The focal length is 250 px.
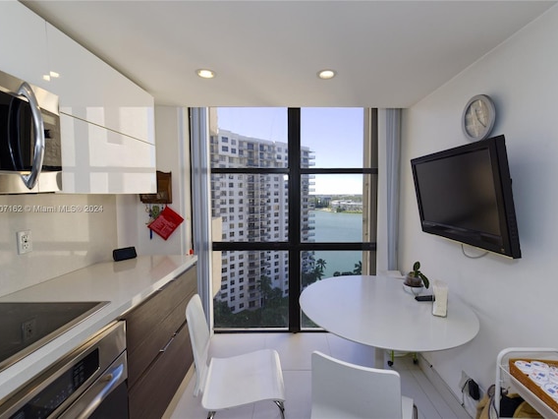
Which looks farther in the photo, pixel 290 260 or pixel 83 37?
pixel 290 260

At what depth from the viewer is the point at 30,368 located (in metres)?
0.89

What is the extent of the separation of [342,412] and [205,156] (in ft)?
7.93

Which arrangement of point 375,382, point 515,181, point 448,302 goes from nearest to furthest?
point 375,382 → point 515,181 → point 448,302

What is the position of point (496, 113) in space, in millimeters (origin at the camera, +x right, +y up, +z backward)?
(1310, 575, -1416)

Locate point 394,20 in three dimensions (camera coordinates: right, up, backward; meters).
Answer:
(0.58, 0.94, -1.20)

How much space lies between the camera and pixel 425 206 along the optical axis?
193 cm

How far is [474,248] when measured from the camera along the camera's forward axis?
163 cm

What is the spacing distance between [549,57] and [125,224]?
3169 mm

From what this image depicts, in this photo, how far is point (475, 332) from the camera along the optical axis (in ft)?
4.24

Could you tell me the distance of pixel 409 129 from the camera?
2.46 m

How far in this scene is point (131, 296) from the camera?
55.9 inches

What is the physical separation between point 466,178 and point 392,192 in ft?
3.89

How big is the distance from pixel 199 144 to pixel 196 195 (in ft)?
1.78

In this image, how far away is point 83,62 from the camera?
1445 millimetres

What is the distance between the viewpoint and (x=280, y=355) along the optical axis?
251 cm

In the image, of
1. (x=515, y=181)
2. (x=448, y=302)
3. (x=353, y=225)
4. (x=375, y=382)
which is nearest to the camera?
(x=375, y=382)

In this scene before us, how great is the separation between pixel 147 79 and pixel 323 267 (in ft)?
8.02

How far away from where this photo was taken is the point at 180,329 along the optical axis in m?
2.03

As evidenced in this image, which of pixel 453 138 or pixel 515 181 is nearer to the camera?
pixel 515 181

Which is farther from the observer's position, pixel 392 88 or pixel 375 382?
pixel 392 88

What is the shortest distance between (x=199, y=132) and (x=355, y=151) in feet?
5.63

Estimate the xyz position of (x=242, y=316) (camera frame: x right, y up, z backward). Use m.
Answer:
(-0.43, -1.27, -2.98)
